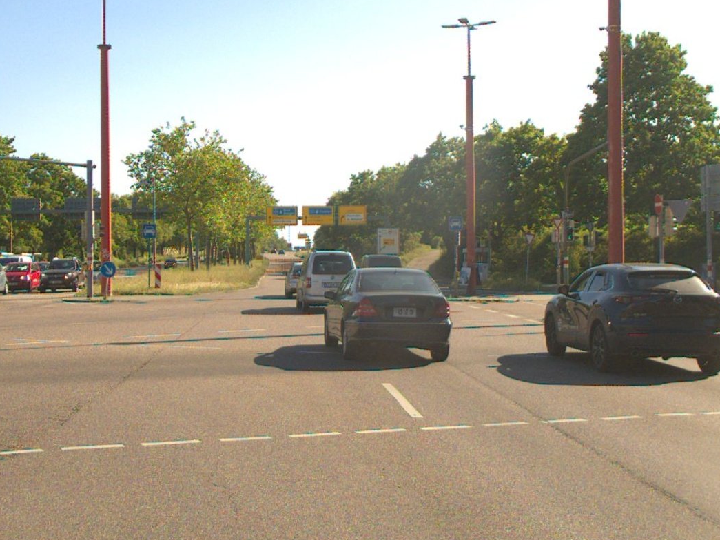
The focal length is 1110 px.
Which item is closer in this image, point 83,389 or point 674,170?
point 83,389

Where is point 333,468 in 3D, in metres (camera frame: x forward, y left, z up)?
(8.59, 0.21, -1.45)

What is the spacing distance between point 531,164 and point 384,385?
60.1 m

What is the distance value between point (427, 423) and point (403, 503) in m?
3.61

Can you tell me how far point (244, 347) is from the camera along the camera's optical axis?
776 inches

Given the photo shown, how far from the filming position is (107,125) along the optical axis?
46.2 meters

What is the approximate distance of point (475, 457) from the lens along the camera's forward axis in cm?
925

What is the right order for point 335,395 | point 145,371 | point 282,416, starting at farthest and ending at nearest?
point 145,371 → point 335,395 → point 282,416

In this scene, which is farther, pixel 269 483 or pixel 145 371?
pixel 145 371

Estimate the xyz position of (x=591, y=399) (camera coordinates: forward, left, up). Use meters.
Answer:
(13.22, -2.67, -1.43)

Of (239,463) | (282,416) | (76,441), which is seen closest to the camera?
(239,463)

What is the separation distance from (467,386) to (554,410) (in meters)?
2.13

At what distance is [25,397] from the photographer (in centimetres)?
1236

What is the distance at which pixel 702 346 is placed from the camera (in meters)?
15.7

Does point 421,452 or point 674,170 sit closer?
point 421,452

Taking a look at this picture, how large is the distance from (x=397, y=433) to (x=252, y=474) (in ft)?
7.68

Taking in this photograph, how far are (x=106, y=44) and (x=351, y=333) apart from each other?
32.0 metres

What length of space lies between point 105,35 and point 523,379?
3547 cm

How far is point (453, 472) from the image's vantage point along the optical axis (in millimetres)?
8499

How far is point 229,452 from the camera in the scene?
910 cm

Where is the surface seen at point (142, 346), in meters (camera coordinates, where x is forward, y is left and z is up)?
(19.69, 3.88, -1.30)

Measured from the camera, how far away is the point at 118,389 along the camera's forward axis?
13238 mm

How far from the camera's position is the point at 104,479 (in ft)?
26.8
